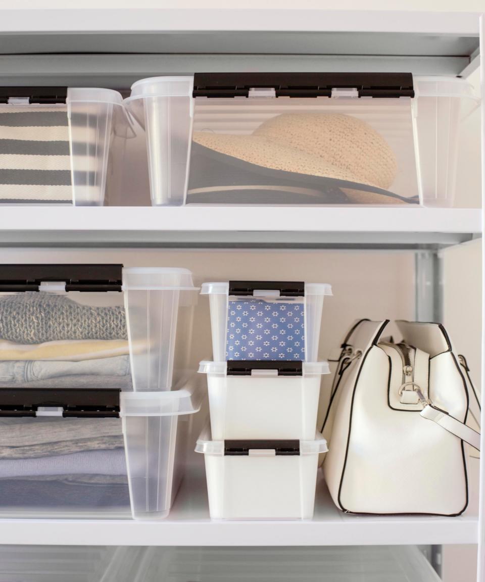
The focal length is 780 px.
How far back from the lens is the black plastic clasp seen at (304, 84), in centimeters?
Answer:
104.6cm
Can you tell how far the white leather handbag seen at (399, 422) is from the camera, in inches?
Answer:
42.1in
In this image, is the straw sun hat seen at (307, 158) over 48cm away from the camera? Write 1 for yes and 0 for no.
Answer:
1
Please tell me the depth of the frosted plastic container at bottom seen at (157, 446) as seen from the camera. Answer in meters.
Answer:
1.073m
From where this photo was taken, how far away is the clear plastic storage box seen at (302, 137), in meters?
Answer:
1.072m
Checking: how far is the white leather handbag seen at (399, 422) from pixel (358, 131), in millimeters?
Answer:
403mm
